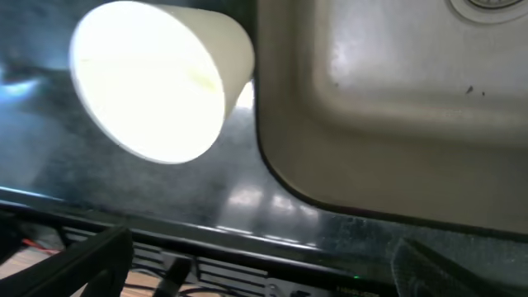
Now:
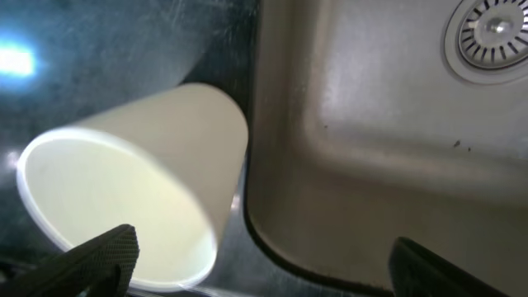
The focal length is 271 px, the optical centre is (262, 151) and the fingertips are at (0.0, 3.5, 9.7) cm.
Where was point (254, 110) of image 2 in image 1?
[259, 44]
